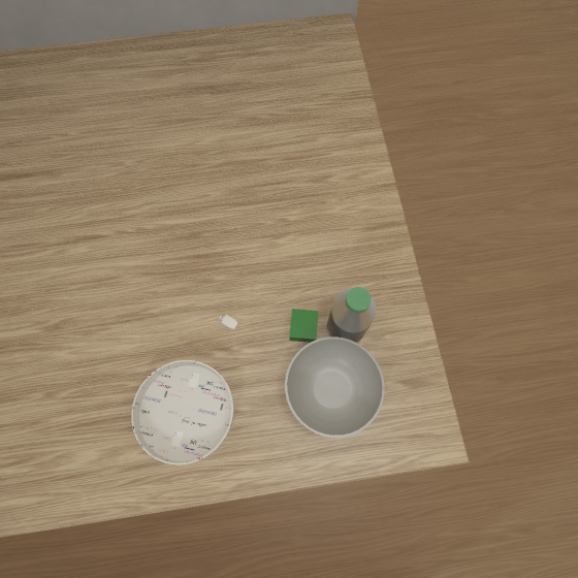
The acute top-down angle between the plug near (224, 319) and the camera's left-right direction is 30 degrees.
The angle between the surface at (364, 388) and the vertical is 47 degrees.
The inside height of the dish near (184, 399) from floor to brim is 0.9 in.
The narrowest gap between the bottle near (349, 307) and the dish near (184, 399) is 6.3 in.
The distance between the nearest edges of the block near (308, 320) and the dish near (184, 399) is 4.2 in.
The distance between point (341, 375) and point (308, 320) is 3.6 in.
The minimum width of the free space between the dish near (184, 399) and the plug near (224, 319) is 2.6 in.
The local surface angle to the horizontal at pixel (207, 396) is 0 degrees.
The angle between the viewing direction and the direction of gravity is 20 degrees.
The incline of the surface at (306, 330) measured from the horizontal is 0 degrees.
